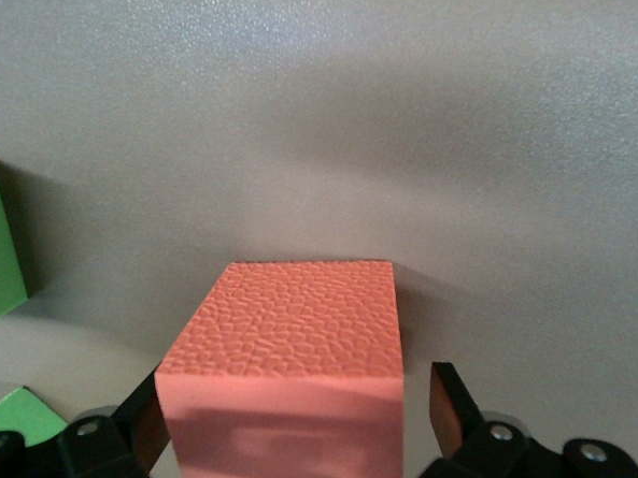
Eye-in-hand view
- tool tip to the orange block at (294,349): 66 mm
